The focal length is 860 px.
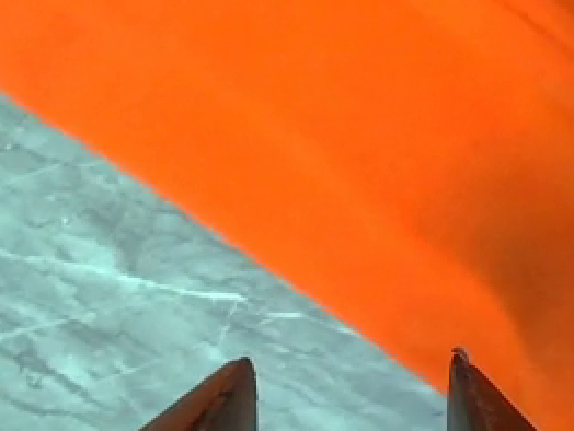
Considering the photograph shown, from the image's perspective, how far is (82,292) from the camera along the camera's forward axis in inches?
8.95

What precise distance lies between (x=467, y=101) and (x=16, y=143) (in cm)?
10.3

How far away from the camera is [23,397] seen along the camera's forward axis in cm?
25.5

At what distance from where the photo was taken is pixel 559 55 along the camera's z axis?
0.165 metres

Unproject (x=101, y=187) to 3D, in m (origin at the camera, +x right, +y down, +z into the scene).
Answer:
(-0.043, -0.006, 0.207)

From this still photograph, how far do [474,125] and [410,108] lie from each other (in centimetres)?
1.4

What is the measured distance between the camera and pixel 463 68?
0.172 meters

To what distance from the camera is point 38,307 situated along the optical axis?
0.233 m

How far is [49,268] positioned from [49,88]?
0.052 m

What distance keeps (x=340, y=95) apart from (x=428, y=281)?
50mm

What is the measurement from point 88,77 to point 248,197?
0.042 m

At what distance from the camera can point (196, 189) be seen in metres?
0.200

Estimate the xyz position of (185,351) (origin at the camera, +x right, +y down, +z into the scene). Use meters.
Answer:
(-0.027, 0.036, 0.232)

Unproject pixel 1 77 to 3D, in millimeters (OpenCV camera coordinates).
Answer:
(-60, -29, 193)

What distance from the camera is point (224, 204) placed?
0.660 feet

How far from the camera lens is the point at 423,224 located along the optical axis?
0.634 feet

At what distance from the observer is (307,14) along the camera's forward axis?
173 millimetres

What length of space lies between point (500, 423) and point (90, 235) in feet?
0.436
